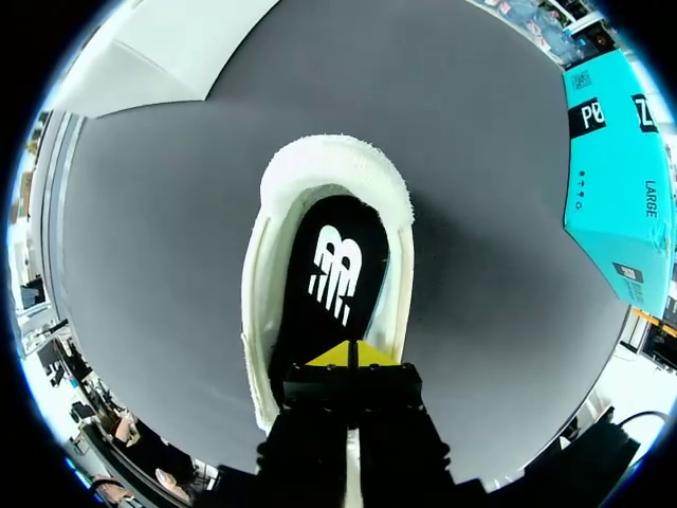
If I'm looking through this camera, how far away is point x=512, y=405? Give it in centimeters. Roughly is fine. 23 centimeters
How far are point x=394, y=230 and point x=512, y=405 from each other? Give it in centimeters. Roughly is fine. 37 centimeters
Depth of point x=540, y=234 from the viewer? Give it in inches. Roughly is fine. 7 inches
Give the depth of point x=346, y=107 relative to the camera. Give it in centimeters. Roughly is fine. 15 centimeters
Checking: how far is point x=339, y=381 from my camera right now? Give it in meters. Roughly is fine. 0.07 meters
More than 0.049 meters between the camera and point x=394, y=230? yes
